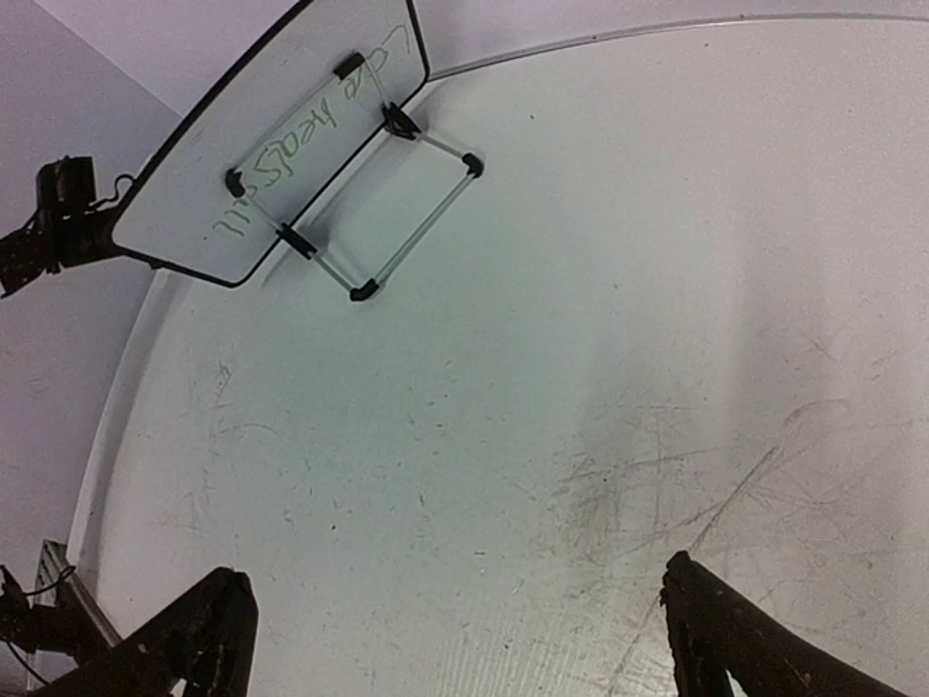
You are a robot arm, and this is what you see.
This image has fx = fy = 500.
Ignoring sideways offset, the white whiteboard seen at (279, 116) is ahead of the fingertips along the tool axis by 32.6cm.
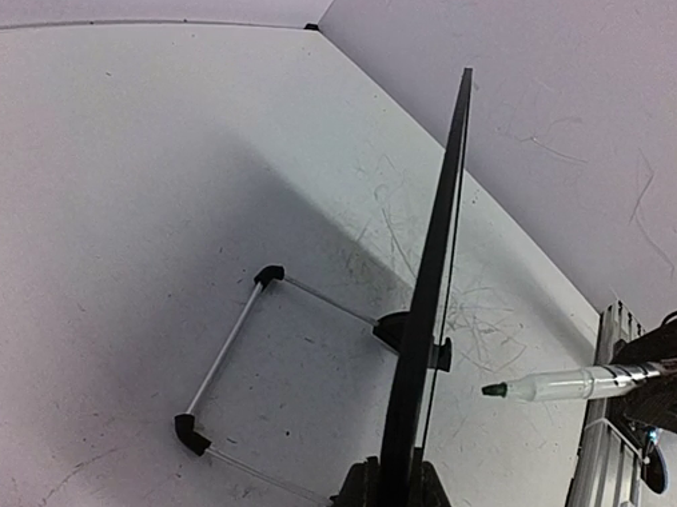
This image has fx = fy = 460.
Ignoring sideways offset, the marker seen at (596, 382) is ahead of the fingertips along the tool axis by 3.3cm.
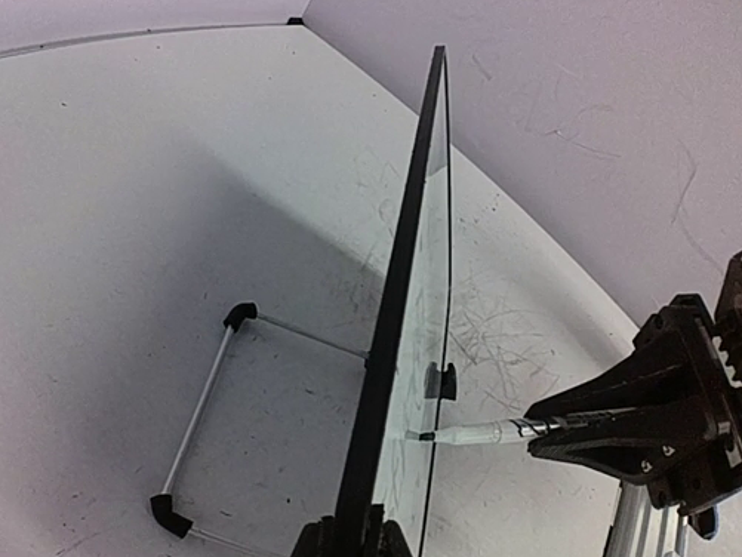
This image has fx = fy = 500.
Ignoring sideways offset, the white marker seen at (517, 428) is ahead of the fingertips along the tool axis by 9.8cm.
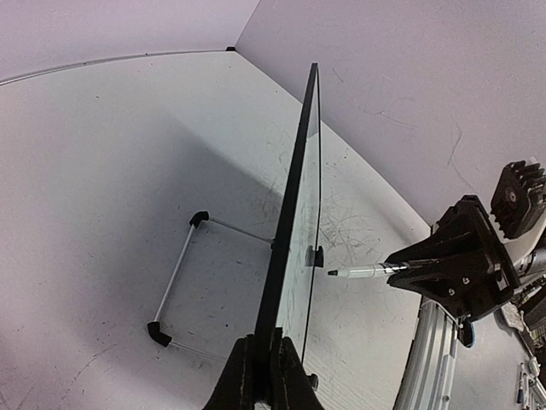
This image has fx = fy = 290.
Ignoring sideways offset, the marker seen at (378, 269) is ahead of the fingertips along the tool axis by 9.4cm.
